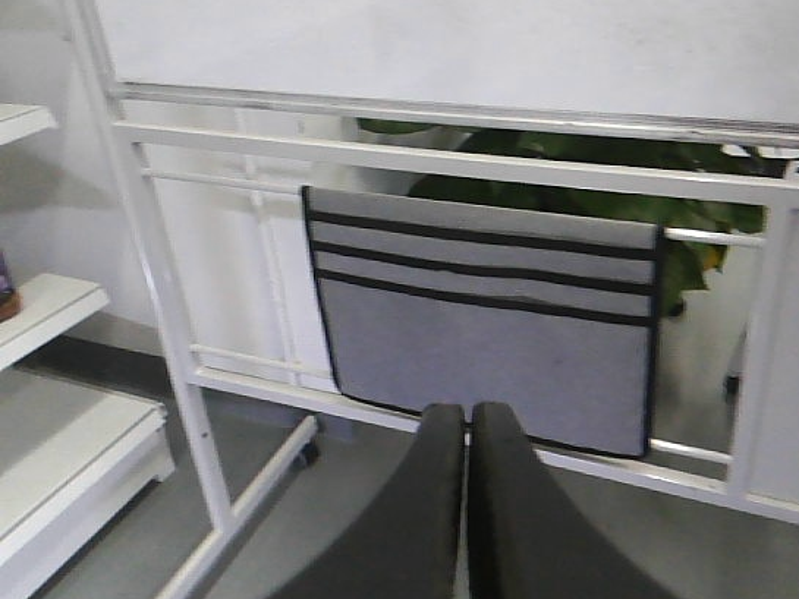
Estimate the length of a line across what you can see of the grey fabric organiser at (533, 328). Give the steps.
Real size ≈ 40.2 cm
Edge pixels: (320, 304), (655, 342)
Apparent size = √((655 − 320)² + (342 − 304)²) = 337 px
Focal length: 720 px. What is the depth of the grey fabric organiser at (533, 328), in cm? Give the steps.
Depth = focal length × real size / apparent size = 720 × 40.2 / 337 = 85.9 cm
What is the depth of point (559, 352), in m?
0.775
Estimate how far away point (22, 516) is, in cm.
106.5
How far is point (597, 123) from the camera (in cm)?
66.7
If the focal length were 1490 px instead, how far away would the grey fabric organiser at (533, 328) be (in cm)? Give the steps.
Depth = focal length × real size / apparent size = 1490 × 40.2 / 337 = 177.7 cm
